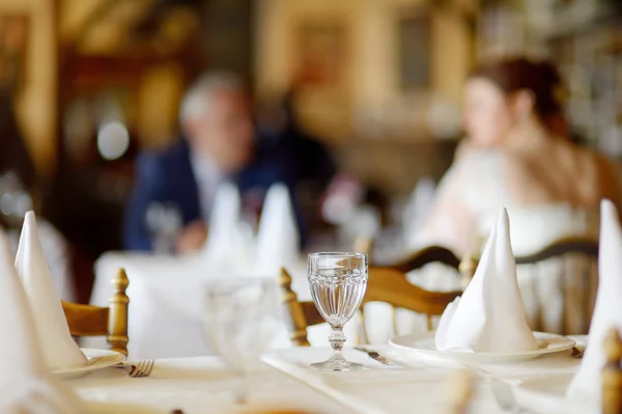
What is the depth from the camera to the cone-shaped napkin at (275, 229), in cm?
370.0
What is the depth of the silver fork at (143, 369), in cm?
190.7
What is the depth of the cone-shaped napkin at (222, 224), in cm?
397.2
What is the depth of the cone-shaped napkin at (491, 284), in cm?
195.3
